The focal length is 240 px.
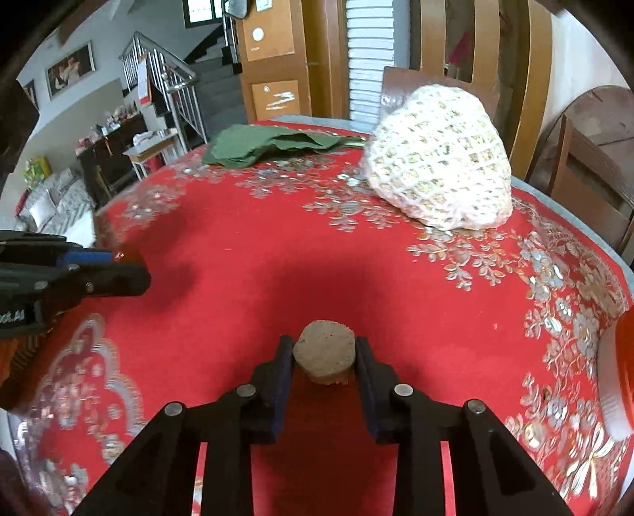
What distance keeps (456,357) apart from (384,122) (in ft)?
0.672

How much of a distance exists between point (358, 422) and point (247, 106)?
4.215ft

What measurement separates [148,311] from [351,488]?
18.8 cm

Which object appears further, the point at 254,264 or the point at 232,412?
the point at 254,264

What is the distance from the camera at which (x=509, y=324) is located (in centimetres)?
13.6

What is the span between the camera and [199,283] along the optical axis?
17.7 centimetres

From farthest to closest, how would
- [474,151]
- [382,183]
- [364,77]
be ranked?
[364,77] > [382,183] > [474,151]

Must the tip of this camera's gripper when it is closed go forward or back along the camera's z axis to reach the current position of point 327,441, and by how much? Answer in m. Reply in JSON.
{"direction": "back", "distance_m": 0.022}

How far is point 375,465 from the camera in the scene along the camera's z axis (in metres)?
0.096

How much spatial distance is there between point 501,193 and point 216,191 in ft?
1.019

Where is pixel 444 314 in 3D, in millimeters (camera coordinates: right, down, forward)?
(84, 22, 148)

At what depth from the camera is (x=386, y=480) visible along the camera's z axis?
0.295ft

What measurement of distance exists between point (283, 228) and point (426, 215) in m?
0.124

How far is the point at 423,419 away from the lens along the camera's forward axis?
0.204 feet

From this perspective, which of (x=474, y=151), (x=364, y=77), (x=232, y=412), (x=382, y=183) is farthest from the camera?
(x=364, y=77)

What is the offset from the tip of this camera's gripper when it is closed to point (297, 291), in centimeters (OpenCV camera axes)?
(-1.6, -3.0, 3.7)

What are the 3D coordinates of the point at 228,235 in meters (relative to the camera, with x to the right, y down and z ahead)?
(-0.082, -0.042, 0.209)

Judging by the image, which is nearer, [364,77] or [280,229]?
[280,229]

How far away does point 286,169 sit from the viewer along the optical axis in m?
0.284

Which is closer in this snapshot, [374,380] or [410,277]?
[374,380]

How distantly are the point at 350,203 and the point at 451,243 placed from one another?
0.103m

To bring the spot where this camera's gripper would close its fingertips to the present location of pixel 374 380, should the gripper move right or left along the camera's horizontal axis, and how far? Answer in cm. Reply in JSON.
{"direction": "right", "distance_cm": 2.0}

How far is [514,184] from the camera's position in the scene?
0.266m

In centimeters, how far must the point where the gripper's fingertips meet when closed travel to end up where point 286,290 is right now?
5.5

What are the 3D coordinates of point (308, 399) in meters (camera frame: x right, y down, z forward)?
(-0.006, 0.064, 0.122)

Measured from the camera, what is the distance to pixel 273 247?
0.195 m

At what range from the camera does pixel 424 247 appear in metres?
0.186
